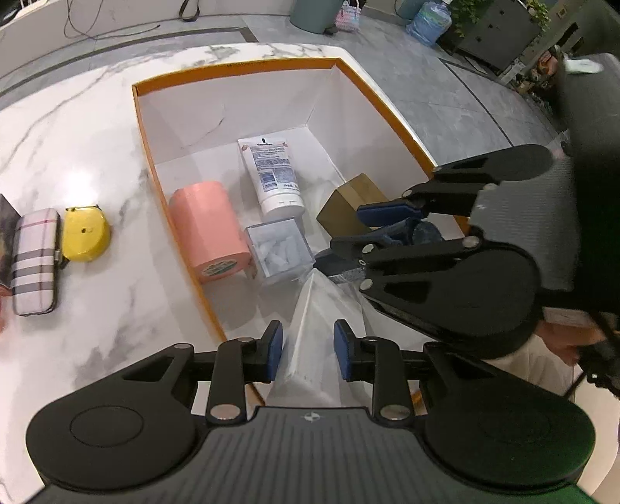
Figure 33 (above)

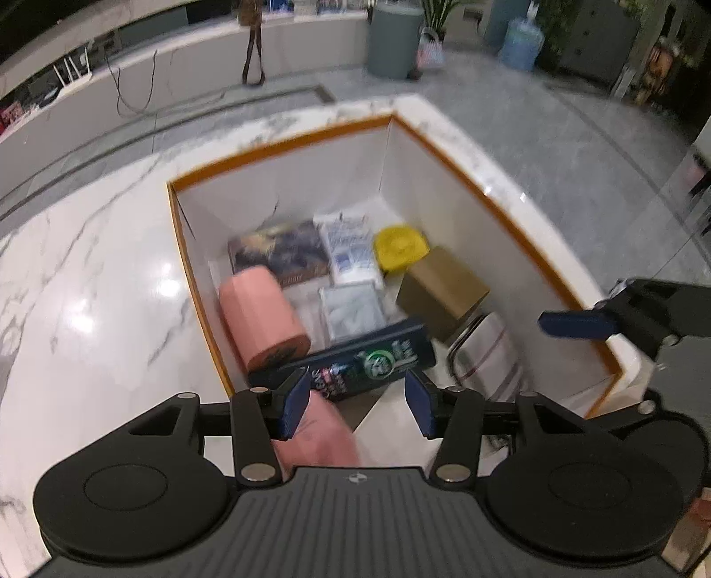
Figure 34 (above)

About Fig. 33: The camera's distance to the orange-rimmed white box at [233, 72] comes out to 22 centimetres.
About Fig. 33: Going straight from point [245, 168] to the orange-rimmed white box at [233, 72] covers 11 centimetres.
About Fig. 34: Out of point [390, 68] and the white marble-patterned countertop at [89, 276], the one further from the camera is point [390, 68].
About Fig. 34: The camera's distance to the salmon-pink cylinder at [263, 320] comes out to 24 centimetres.
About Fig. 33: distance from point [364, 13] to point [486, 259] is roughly 250 centimetres
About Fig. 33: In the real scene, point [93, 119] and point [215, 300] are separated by 30 centimetres, point to point.
